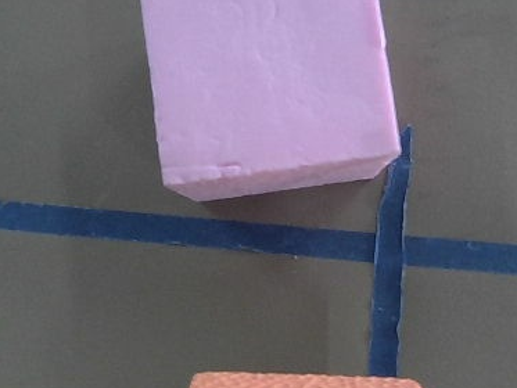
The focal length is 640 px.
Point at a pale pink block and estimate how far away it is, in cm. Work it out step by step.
Pixel: (265, 29)
Edge pixels: (151, 76), (384, 44)
Apparent size = √((384 − 151)² + (76 − 44)²) = 235 px
Real size ≈ 5.9 cm
Distance from the camera = focal length × real size ÷ apparent size = 640 × 5.9 ÷ 235 = 16.1 cm
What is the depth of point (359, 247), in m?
0.215
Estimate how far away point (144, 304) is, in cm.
21.6
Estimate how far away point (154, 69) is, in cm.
16.3
